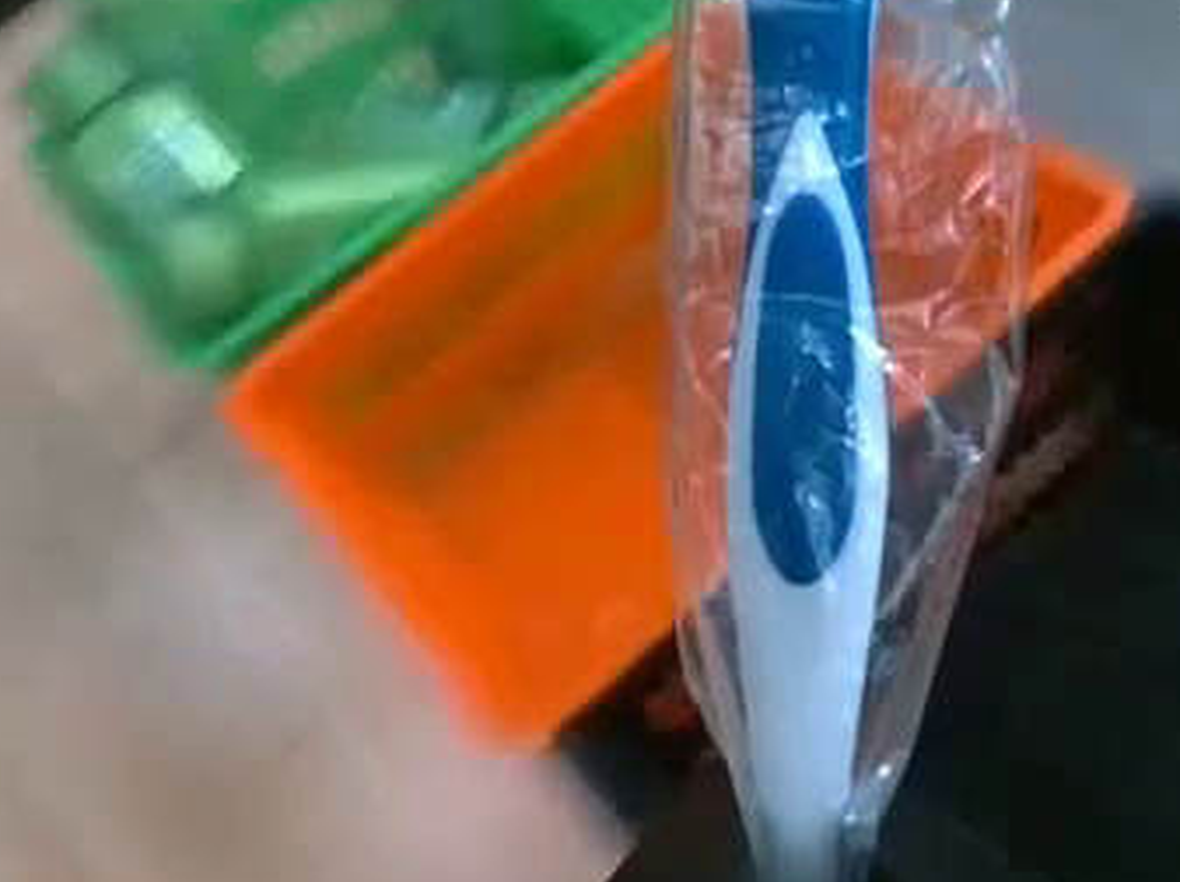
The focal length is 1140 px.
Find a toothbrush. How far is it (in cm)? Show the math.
Location: (807, 411)
Edges: (733, 603), (873, 603)
Apparent span = 873 - 733 = 140 px
Real span ≈ 1.1 cm
Distance = focal length × real span / apparent span = 1140 × 1.1 / 140 = 9.0 cm
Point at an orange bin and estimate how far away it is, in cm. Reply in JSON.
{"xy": [449, 407], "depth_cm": 27.3}
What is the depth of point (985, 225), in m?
0.086
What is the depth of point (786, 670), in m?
0.086
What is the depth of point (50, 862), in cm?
26.1
